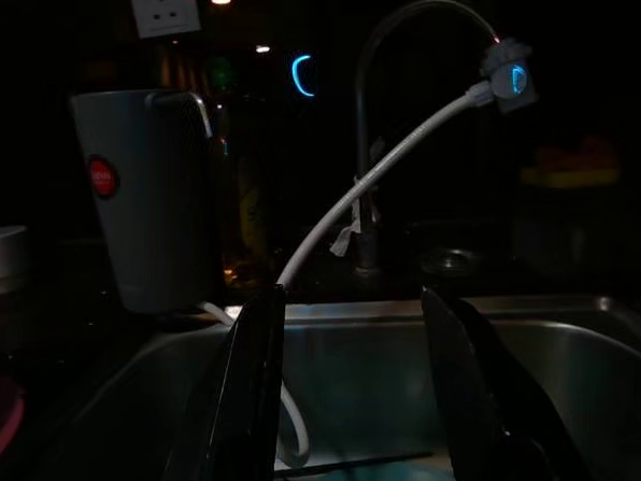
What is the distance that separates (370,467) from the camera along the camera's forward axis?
492 millimetres

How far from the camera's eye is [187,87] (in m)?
0.560

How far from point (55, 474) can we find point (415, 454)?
1.160ft

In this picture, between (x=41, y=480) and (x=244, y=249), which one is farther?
(x=244, y=249)

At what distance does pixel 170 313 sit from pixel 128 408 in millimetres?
109

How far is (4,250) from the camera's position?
22.39 inches

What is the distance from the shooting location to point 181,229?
18.59 inches

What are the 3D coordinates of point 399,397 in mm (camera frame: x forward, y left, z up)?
(483, -86, -172)

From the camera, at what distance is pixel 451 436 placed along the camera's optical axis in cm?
8.2

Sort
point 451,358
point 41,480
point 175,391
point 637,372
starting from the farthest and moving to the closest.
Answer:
point 175,391
point 637,372
point 41,480
point 451,358

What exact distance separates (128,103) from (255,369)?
1.355 feet

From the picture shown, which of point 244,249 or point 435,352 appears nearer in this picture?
point 435,352

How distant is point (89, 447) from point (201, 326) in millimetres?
161

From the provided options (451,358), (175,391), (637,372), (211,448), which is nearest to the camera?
(211,448)

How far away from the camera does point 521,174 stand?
1.673 ft

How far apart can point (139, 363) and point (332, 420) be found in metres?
0.221

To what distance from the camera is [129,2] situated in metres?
0.532

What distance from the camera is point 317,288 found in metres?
0.522

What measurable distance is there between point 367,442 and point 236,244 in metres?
0.273

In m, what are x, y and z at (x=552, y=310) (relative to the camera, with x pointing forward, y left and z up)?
(0.463, -0.245, -0.074)

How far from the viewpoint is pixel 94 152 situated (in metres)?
0.436

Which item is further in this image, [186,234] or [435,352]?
[186,234]

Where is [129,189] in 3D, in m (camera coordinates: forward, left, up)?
(0.439, 0.193, 0.051)
